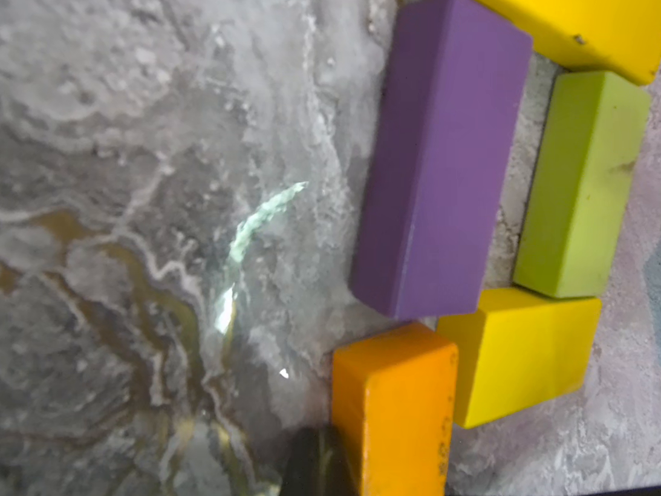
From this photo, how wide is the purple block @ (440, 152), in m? Something like 0.031 m.
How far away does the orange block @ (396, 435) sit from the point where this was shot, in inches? I'd estimate 3.6 in.
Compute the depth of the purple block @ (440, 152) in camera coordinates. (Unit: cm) The purple block @ (440, 152) sits about 8.1 cm away.
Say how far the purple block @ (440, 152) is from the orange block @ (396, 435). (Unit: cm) Estimated: 5.9 cm.
